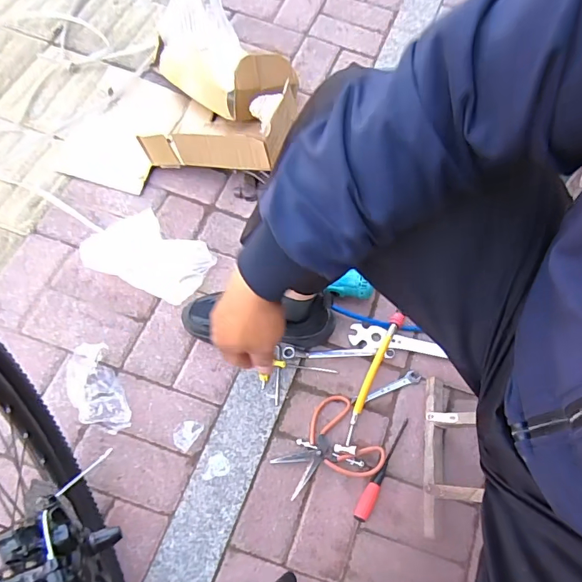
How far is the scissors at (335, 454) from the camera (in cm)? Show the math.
Edges: (291, 501), (374, 445)
Physical span across the line of sight: about 18.1 cm
Span in pixels = sqrt((374 - 291)^2 + (501 - 445)^2) = 100 px
Focal length: about 440 px
Depth = focal length * physical span / span in pixels = 440 * 18.1 / 100 = 79.6 cm
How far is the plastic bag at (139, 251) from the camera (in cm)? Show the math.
Edges: (89, 236), (202, 284)
Physical span across the line of sight: about 23.9 cm
Span in pixels = sqrt((202 - 89)^2 + (284 - 236)^2) = 123 px
Depth = focal length * physical span / span in pixels = 440 * 23.9 / 123 = 85.5 cm
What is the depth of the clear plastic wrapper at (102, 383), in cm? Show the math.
Edges: (78, 346), (113, 434)
Physical span across the line of sight: about 16.3 cm
Span in pixels = sqrt((113 - 78)^2 + (434 - 346)^2) = 95 px
Depth = focal length * physical span / span in pixels = 440 * 16.3 / 95 = 75.5 cm
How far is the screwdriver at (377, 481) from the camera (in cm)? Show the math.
Edges: (408, 420), (357, 520)
Physical span across the line of sight: about 20.5 cm
Span in pixels = sqrt((408 - 357)^2 + (520 - 420)^2) = 112 px
Depth = focal length * physical span / span in pixels = 440 * 20.5 / 112 = 80.5 cm
